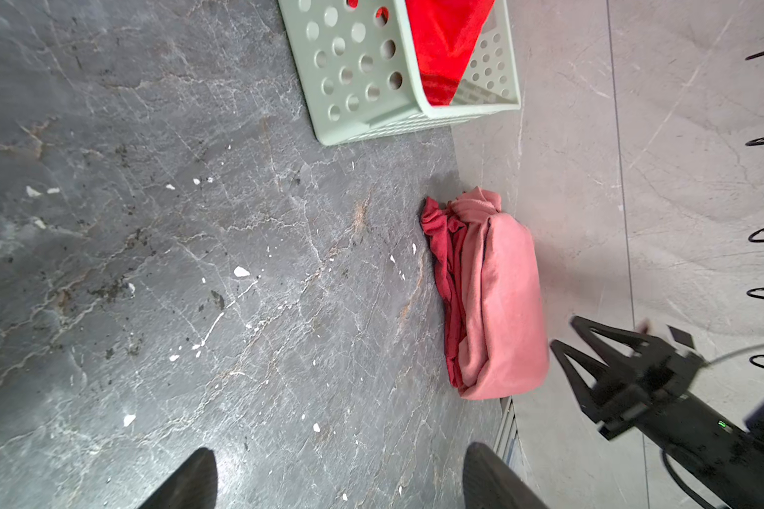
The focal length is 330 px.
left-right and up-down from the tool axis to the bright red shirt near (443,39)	Go 10 centimeters right and 14 centimeters up.
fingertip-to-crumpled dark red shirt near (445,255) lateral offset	11 centimeters right.
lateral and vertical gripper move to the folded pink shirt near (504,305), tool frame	It's 18 centimeters right and 10 centimeters down.
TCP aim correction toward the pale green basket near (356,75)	1 centimeter right, then 10 centimeters up.
